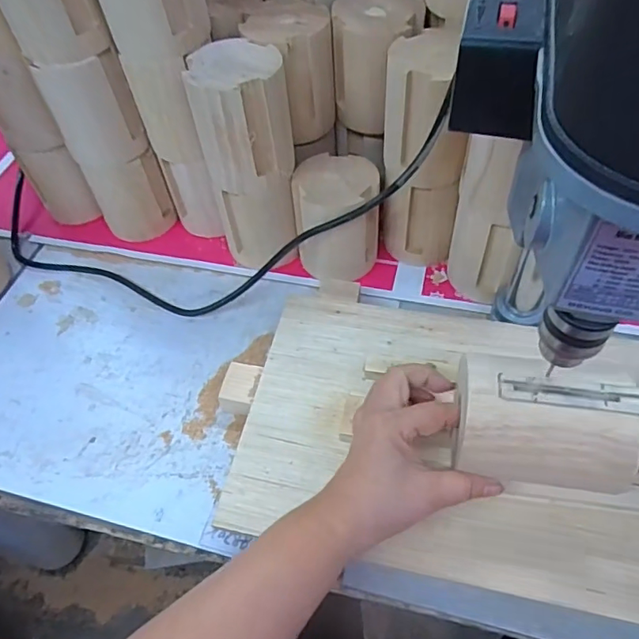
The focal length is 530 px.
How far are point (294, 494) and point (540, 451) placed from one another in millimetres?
169

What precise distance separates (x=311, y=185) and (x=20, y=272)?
1.117ft

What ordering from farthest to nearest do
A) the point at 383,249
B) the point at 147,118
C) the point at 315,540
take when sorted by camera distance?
1. the point at 383,249
2. the point at 147,118
3. the point at 315,540

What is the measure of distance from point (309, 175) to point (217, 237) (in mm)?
147

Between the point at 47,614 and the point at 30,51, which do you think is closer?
the point at 30,51

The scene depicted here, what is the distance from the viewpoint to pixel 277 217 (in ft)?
1.620

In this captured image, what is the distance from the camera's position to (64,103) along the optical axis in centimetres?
46.7

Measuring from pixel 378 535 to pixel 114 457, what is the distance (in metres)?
0.240

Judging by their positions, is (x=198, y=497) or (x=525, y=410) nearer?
(x=525, y=410)

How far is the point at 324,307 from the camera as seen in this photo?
0.478 meters

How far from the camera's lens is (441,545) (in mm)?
360

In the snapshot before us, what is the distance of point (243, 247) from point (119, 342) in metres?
0.153

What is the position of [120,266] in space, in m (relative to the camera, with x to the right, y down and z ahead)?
(-0.215, -0.058, 0.575)

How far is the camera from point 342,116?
52.2cm

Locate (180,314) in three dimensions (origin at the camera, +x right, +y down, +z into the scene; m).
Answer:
(-0.138, -0.005, 0.527)

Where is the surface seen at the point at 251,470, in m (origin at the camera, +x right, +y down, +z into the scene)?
(-0.051, 0.112, 0.394)

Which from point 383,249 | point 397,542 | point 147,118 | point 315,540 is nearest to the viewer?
point 315,540

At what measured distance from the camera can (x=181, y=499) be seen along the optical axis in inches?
16.29

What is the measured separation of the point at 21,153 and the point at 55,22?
0.175 meters

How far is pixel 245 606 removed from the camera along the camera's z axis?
28.7cm

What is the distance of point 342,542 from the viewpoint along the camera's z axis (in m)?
0.307

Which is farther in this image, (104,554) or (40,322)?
(104,554)

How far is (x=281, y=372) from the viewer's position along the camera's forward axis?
441 millimetres
